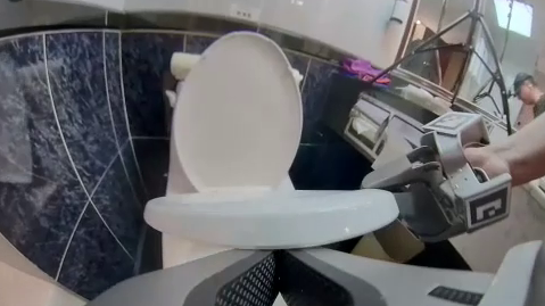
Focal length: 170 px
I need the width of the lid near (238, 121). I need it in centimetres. Best guess: 34.1 cm.
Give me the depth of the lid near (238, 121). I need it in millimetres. The depth is 454 mm.
